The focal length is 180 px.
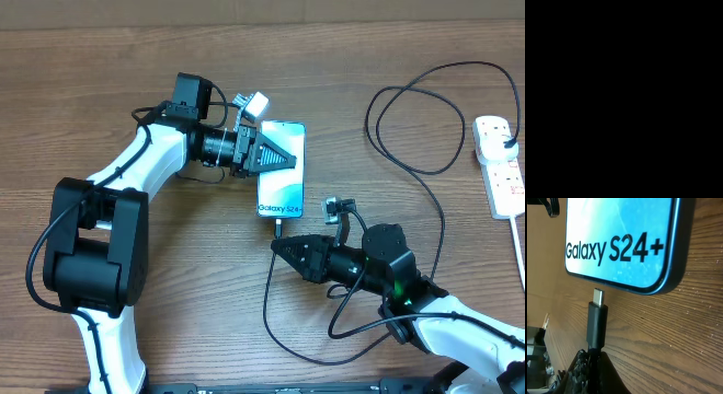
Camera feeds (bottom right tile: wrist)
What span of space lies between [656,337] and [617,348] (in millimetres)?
91

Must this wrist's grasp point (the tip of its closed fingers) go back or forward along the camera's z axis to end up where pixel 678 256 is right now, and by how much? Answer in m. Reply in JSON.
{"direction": "back", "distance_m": 0.042}

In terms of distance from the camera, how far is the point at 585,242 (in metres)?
0.082

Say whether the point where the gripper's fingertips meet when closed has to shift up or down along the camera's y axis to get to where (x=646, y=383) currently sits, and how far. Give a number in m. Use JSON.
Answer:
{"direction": "down", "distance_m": 0.075}

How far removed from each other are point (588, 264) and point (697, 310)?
0.486 ft

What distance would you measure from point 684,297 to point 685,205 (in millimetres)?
170

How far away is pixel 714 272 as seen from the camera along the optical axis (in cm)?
18.8

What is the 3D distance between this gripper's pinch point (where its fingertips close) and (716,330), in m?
0.127

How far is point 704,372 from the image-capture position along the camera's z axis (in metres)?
0.175

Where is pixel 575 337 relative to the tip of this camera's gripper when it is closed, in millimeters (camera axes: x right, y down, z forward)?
(-121, 80, 376)

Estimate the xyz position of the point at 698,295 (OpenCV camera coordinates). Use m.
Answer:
(0.075, 0.000, 0.196)

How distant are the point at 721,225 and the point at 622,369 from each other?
0.223m

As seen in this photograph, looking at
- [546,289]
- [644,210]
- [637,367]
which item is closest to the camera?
[644,210]

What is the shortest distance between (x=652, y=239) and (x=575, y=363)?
5.8cm

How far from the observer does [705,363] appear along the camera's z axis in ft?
0.576

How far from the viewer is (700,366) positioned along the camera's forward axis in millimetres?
179

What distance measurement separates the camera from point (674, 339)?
0.686ft

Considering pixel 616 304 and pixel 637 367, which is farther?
pixel 616 304

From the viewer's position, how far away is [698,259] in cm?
20.6

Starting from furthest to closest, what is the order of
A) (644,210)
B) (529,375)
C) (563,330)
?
(529,375), (563,330), (644,210)

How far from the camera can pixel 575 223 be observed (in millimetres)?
90

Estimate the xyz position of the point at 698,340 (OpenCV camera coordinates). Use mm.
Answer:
(71, 44, 187)

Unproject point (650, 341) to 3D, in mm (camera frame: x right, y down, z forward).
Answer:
(32, 59, 239)

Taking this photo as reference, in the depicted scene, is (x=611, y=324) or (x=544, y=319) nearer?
(x=611, y=324)

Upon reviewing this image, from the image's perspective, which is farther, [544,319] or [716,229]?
[544,319]

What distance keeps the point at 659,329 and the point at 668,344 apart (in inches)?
0.86

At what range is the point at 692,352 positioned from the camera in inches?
7.43
